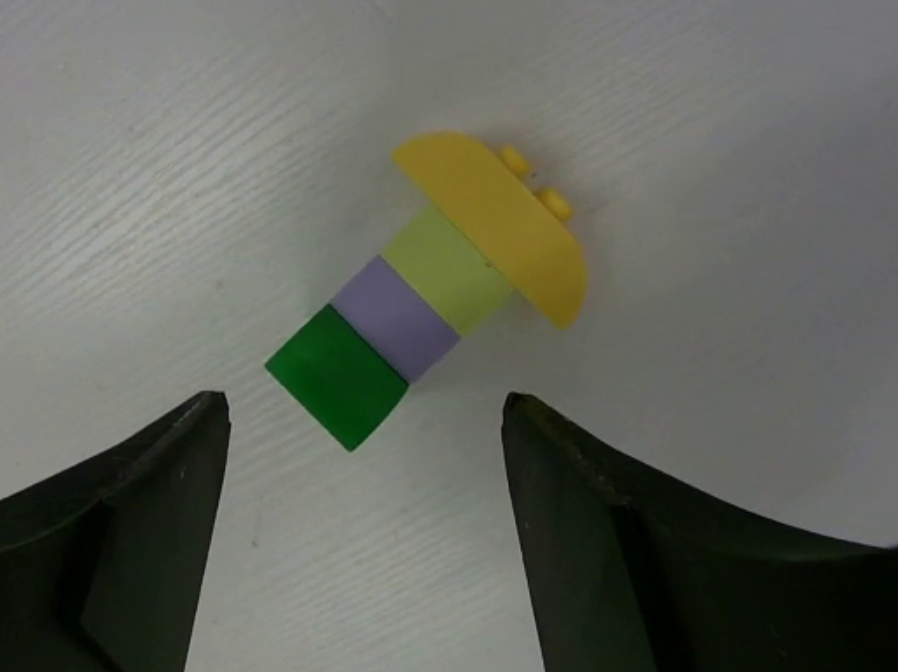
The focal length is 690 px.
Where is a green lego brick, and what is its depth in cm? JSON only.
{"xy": [327, 367], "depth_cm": 17.7}
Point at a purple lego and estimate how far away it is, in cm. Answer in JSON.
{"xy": [381, 308], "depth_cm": 18.1}
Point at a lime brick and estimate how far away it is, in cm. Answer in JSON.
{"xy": [432, 255], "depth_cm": 17.7}
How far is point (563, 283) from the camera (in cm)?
17.4
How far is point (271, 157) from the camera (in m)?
0.210
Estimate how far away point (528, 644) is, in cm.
22.8
